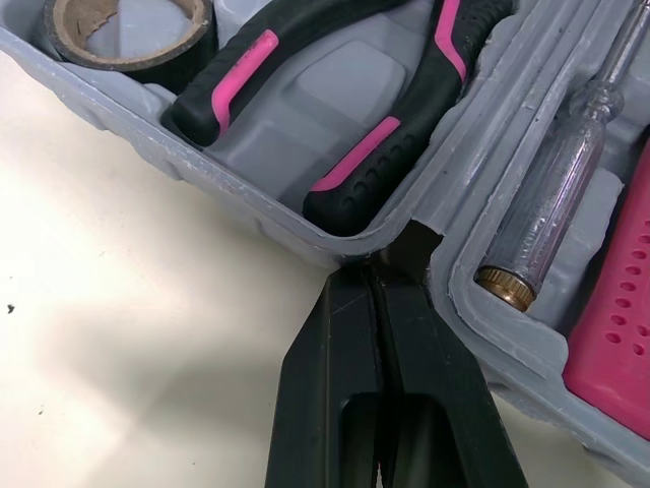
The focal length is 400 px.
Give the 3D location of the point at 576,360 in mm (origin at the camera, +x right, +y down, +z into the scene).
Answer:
(51, 24, 81)

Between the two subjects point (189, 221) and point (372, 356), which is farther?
point (189, 221)

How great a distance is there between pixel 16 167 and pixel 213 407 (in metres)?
0.08

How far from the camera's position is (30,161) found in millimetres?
101

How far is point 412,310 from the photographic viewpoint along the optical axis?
0.07m

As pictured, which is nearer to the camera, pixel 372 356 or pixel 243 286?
pixel 372 356

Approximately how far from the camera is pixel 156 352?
92mm

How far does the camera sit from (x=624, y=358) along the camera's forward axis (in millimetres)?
80

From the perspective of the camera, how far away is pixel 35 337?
90 mm

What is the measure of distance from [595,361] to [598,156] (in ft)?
0.18

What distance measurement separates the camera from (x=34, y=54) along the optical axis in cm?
9.4

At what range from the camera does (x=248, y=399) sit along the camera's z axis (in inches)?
3.54

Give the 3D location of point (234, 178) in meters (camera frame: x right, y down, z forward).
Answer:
(-0.021, -0.015, 0.090)

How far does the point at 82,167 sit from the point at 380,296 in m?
0.08

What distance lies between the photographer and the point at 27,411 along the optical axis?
0.277ft

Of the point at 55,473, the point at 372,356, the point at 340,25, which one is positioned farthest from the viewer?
the point at 340,25

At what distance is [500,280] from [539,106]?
0.164ft

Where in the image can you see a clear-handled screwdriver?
(555,193)
